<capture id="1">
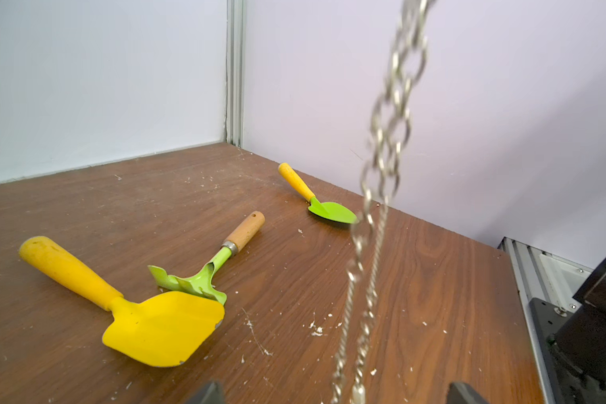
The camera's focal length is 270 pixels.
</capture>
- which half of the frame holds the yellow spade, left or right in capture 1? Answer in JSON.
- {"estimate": "left"}
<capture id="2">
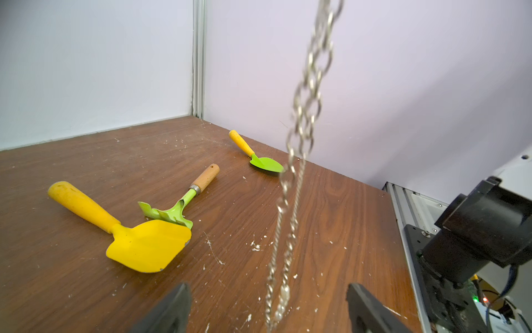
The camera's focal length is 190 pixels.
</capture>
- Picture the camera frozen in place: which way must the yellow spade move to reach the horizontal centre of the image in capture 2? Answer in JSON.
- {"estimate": "right"}
